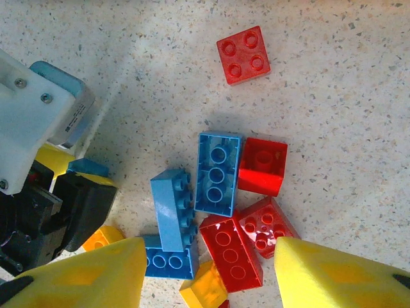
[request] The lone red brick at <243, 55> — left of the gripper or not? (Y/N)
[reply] N
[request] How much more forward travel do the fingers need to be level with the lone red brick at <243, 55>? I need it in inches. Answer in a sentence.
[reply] The approach depth from the fingertips to the lone red brick at <243, 55> is about 5 inches.
